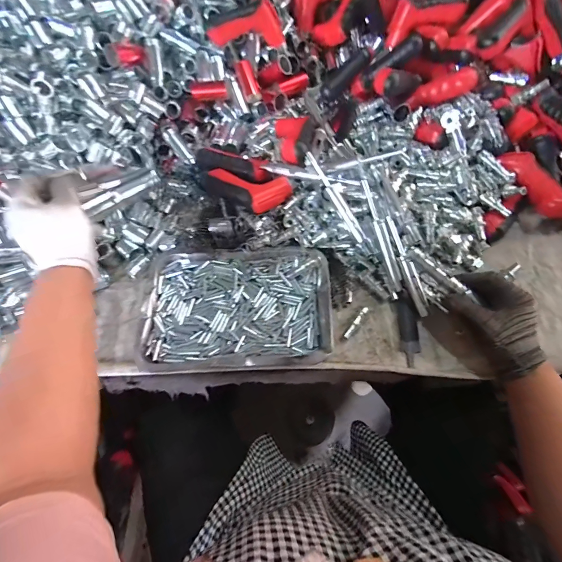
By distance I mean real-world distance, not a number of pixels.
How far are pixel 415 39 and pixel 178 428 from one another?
779 millimetres

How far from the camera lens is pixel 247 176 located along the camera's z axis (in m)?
0.50

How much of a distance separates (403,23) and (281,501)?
79.5cm

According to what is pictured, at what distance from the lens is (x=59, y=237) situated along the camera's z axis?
34.3 centimetres

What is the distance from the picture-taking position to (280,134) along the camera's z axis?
22.32 inches

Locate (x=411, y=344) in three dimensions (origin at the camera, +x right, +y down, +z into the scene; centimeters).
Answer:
(17.2, 8.4, 42.5)

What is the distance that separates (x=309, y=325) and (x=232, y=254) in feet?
0.52

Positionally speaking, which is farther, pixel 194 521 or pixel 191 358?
pixel 194 521

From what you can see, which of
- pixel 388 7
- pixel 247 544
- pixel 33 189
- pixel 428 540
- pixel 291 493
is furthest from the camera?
pixel 388 7

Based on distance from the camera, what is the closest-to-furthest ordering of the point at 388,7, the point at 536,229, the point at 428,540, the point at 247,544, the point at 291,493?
1. the point at 247,544
2. the point at 428,540
3. the point at 291,493
4. the point at 536,229
5. the point at 388,7

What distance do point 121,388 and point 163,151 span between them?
39.4cm

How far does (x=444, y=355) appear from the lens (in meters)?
0.42

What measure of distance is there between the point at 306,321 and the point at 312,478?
0.23 meters

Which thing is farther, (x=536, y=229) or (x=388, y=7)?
(x=388, y=7)

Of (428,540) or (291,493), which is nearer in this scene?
(428,540)

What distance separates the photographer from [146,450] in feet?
1.79

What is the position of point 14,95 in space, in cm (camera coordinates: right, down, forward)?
(-41.1, -28.7, 49.9)

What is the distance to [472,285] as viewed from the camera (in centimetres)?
40.5

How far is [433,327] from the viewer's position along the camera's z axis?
436mm

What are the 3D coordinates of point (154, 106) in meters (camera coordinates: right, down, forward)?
(-0.217, -0.298, 0.552)

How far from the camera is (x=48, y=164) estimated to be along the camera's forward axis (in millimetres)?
497

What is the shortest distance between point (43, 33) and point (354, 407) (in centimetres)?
102.3

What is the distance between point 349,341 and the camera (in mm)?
438
